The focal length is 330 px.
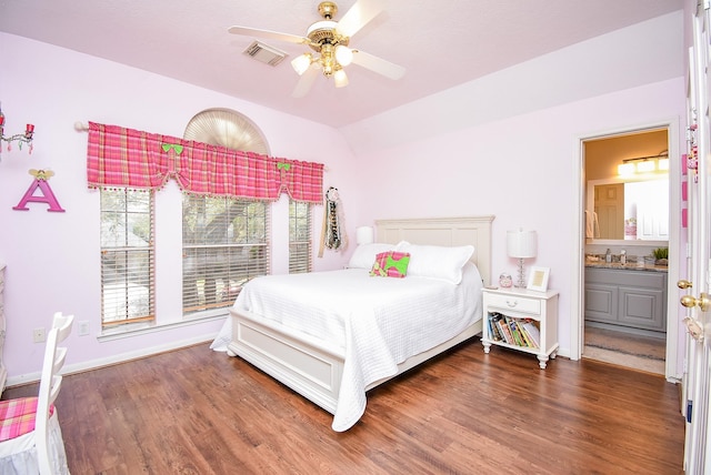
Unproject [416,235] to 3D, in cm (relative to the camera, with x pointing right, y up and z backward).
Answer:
(77, 2, -425)

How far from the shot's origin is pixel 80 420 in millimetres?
2111

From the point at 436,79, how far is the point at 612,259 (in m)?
3.21

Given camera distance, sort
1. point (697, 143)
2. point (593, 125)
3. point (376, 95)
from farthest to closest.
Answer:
1. point (376, 95)
2. point (593, 125)
3. point (697, 143)

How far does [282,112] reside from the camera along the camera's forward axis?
13.7 feet

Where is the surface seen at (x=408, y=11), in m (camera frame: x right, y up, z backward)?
(0.35, 1.51, -2.23)

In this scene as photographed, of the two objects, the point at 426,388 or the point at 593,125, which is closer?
the point at 426,388

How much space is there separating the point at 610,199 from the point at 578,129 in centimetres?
192

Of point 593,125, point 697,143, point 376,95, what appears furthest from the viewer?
point 376,95

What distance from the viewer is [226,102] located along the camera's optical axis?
3.68m

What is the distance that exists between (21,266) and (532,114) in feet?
15.2

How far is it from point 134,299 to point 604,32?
452cm

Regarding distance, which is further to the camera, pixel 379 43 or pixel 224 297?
pixel 224 297

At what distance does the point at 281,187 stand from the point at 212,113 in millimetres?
1083

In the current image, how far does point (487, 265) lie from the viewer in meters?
3.62

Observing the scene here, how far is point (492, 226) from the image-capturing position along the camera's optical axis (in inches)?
143

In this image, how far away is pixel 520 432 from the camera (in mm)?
1966

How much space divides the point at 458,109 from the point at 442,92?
258 mm

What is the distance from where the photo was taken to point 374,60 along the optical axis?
219 centimetres

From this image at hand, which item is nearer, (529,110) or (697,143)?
(697,143)

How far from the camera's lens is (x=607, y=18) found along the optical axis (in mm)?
2303

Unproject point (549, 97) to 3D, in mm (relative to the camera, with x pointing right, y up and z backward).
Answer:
(1808, 1310, -3115)

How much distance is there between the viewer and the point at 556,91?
3.04 m
